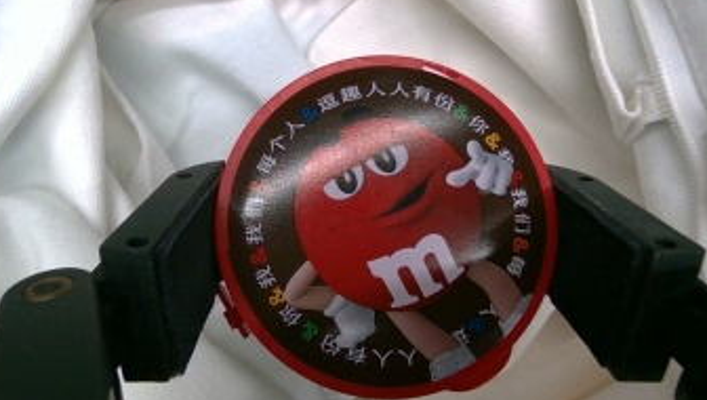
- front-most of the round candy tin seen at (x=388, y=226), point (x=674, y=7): The round candy tin seen at (x=388, y=226).
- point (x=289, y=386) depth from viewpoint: 13.2 cm.
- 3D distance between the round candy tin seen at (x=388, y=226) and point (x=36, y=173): 12.4 cm.
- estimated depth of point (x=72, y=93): 14.4 cm.
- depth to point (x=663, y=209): 13.0 cm.
